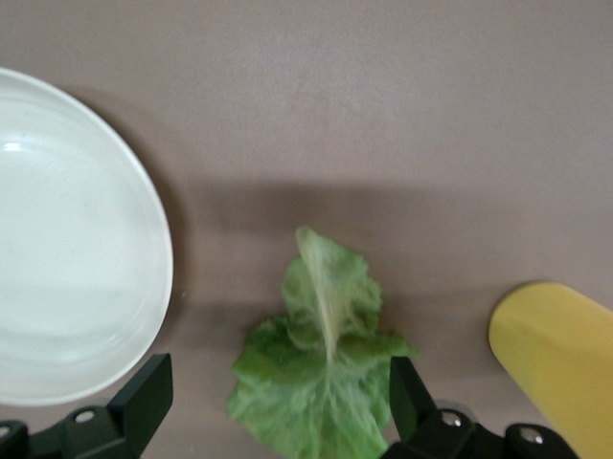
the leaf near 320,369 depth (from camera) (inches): 9
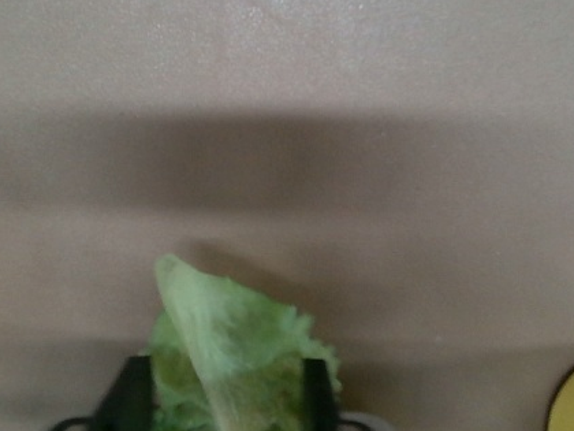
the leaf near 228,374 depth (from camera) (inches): 6
